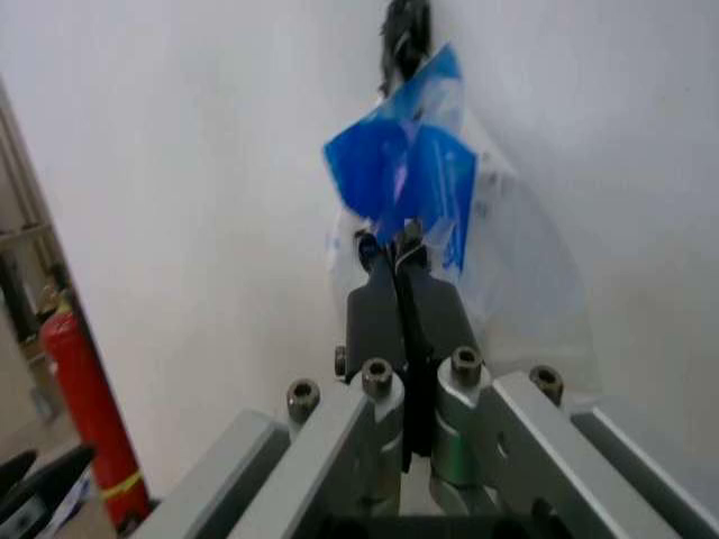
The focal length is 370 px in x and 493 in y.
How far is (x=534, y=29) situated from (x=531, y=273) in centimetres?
19.6

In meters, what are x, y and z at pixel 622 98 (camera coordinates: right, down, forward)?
(0.261, -0.128, 0.356)

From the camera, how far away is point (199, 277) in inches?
24.84

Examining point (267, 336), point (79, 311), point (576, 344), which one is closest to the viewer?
point (576, 344)

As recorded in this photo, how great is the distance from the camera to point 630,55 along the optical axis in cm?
34.6

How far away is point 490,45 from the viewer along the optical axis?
387 millimetres

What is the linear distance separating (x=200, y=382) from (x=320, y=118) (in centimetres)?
45.4

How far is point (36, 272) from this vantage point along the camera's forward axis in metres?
2.611

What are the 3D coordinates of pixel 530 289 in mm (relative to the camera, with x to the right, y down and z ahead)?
(205, 15, 429)

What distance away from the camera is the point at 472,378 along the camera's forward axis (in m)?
0.089

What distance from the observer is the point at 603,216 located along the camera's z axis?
0.385 m

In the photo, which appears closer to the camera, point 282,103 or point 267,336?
point 282,103

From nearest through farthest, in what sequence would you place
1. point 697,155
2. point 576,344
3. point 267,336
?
point 697,155 → point 576,344 → point 267,336

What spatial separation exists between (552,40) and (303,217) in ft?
1.100

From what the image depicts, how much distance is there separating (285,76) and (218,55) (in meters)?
0.110

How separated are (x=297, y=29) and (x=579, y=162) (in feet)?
1.148

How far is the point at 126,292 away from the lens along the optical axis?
714 millimetres

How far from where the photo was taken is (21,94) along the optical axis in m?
0.687

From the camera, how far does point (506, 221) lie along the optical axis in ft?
1.387

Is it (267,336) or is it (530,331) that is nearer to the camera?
(530,331)

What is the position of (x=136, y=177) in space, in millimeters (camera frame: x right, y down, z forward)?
(-381, -122, 629)

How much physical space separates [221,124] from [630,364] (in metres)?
0.577

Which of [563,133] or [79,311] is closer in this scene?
[563,133]
